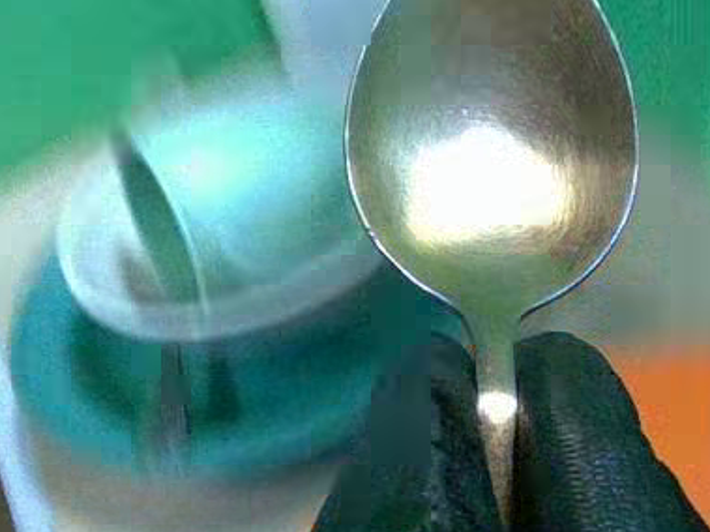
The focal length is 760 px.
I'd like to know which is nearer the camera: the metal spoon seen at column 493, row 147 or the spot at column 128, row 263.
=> The metal spoon seen at column 493, row 147, by the look of it.
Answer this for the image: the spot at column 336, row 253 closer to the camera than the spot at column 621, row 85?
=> No.
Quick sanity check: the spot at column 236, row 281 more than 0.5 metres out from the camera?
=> No.
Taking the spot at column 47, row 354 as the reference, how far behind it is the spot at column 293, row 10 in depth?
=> Something like 0.064 metres.
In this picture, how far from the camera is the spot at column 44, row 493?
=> It's roughly 0.318 metres from the lens.
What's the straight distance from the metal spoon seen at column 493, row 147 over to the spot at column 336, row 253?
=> Looks like 0.157 metres.
